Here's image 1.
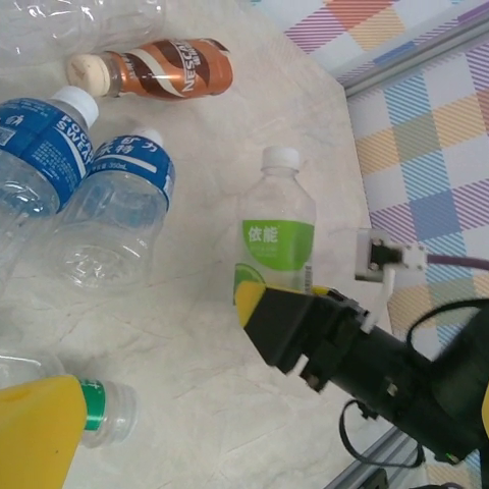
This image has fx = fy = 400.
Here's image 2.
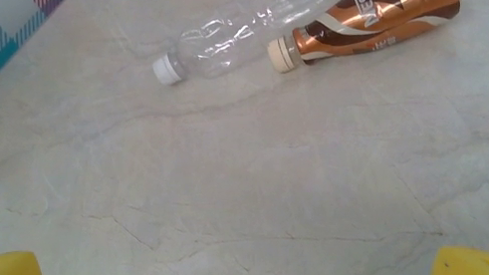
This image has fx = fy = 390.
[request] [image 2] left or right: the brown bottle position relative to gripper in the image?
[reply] right
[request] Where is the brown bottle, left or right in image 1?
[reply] left
